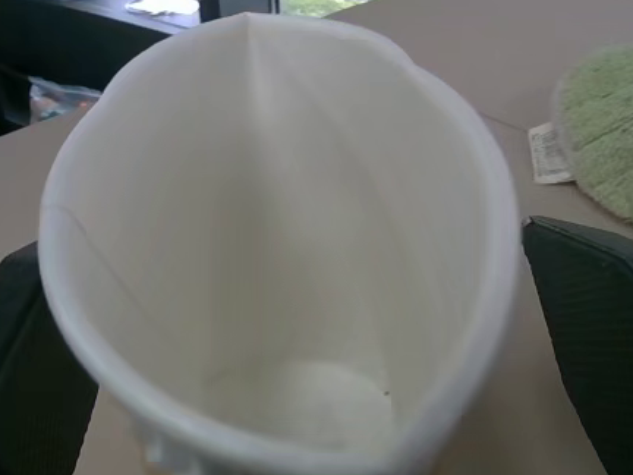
Between the point at (236, 207) and the point at (318, 333), the one lying at greater depth is the point at (318, 333).
Measured from the camera, the farther of the point at (217, 392) and the point at (545, 178) is the point at (545, 178).
The camera is separated from the point at (600, 409) by 80 millimetres.
Judging by eye, the point at (129, 76) is 71 millimetres from the camera.
Seen from the camera, the point at (573, 170) lies at a depth of 187 millimetres.
The Euclidean distance from the point at (129, 76) to the point at (318, 333) measures 68 millimetres.
